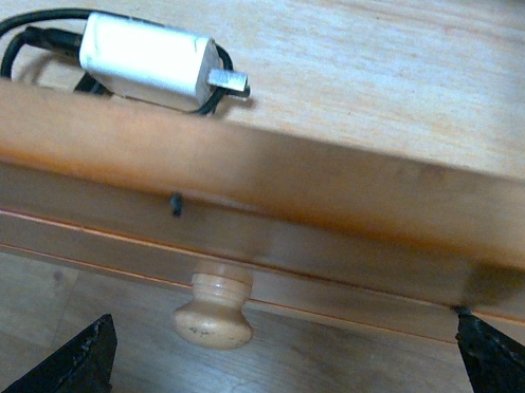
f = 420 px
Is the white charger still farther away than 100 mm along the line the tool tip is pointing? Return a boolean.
False
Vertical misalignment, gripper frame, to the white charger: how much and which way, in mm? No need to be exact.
Up: 43 mm.
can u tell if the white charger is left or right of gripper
Left.
